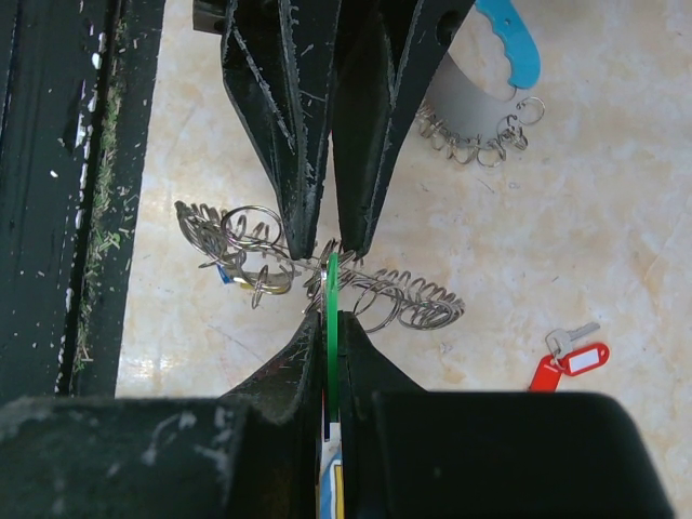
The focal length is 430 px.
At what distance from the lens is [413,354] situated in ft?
1.191

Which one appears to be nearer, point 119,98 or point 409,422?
point 409,422

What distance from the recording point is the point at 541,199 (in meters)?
0.375

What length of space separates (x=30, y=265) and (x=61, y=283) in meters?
0.026

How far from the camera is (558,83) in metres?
0.376

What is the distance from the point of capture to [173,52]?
339 mm

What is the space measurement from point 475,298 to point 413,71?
27.3 centimetres

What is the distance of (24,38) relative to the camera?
1.057 ft

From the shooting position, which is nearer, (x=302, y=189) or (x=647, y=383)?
(x=302, y=189)

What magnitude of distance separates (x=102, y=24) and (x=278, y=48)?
0.282 m

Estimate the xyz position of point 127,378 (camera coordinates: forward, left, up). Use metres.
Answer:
(0.337, 0.175, -0.093)

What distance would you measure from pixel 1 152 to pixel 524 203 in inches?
16.78

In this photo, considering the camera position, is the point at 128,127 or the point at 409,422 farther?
the point at 128,127

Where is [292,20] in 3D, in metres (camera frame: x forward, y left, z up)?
(0.110, 0.014, 0.063)

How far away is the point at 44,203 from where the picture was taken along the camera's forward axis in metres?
0.326

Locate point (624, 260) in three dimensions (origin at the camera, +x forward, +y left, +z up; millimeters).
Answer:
(385, -256, 3)

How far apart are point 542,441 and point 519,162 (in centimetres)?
37.7

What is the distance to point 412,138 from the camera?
0.361m

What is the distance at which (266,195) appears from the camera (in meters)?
0.348

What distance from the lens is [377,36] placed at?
5.36 inches

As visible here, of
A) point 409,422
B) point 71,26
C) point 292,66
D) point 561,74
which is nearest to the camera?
point 409,422

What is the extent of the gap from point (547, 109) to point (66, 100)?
1.317 ft

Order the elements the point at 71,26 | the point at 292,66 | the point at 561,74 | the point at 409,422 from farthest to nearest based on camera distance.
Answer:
the point at 561,74, the point at 71,26, the point at 292,66, the point at 409,422
